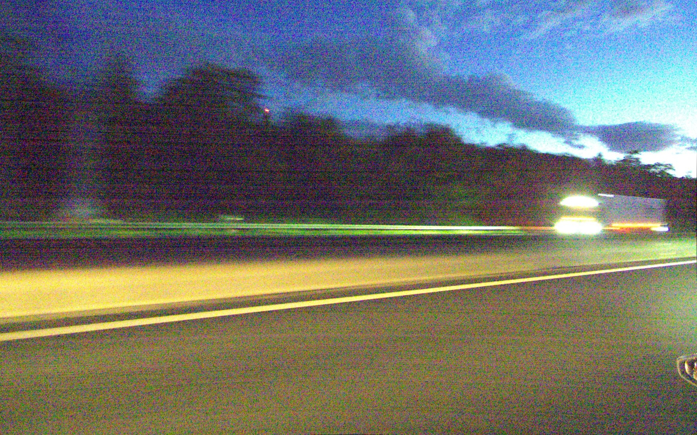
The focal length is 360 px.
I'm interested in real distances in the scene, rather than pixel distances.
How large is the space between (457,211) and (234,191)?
26491 mm

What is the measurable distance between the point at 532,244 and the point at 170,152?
26.9 meters

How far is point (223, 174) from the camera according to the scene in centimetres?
2909

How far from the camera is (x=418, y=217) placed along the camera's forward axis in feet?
127

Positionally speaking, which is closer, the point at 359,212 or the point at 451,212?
the point at 359,212

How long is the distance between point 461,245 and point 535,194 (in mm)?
45320

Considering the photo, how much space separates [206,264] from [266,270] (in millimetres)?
1105

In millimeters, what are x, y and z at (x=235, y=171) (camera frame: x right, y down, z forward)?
(-9300, -3786, 28751)

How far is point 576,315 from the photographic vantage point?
18.6 ft

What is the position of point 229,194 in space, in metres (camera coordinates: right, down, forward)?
(-9.81, -2.02, 28.91)

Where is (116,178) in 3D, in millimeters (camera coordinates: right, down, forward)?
(-16729, -2870, 25489)

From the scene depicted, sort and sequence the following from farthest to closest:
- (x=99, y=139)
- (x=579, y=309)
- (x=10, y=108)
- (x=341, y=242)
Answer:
(x=10, y=108) > (x=99, y=139) > (x=341, y=242) > (x=579, y=309)

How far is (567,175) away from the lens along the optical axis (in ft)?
183

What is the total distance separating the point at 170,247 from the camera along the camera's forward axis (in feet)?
21.9

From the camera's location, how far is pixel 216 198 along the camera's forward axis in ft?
94.3

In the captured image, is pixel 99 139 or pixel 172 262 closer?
pixel 172 262

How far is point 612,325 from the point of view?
5163mm

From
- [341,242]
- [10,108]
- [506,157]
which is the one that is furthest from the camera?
[506,157]

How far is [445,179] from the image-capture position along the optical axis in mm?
42592

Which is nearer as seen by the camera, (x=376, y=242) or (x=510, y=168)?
(x=376, y=242)

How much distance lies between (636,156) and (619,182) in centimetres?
2692

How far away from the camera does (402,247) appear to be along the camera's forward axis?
28.7ft

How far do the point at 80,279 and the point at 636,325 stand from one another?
333 inches
